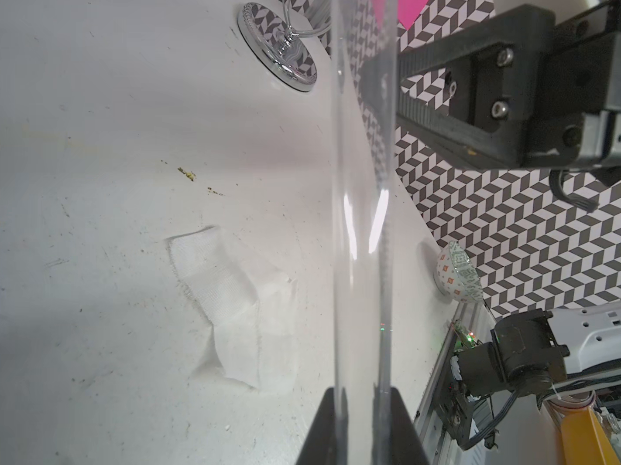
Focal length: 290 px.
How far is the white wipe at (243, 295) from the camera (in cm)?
23.4
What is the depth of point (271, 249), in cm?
29.8
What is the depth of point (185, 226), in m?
0.240
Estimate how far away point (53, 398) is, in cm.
14.7
